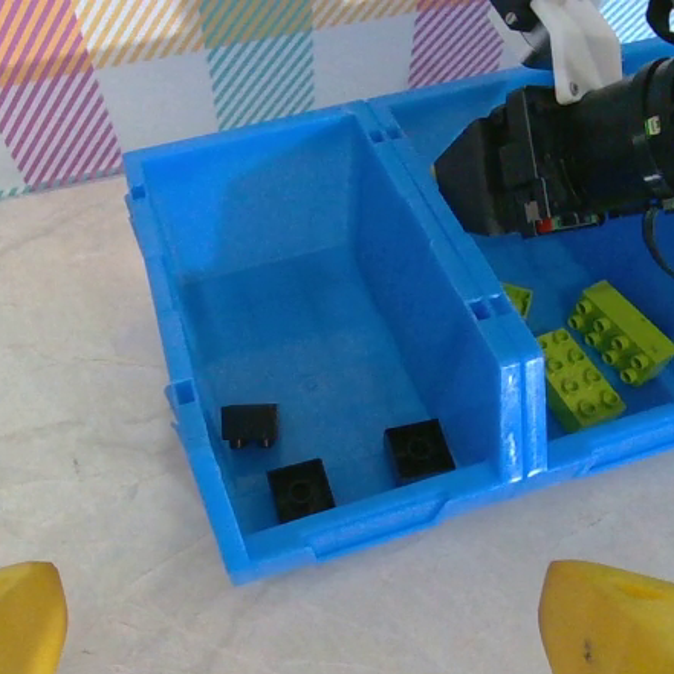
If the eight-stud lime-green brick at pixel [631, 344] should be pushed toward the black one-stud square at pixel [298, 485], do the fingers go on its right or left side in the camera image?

right

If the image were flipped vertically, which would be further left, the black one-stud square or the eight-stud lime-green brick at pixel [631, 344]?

the black one-stud square

